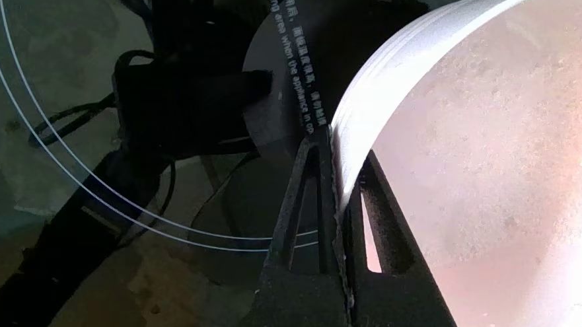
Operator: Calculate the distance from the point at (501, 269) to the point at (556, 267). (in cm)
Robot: approx. 2.2 cm
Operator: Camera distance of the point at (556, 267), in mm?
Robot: approx. 182 mm
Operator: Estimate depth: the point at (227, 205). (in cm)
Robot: approx. 18.4 cm
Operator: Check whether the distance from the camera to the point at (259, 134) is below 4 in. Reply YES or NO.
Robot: NO
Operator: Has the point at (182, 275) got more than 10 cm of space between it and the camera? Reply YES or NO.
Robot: YES
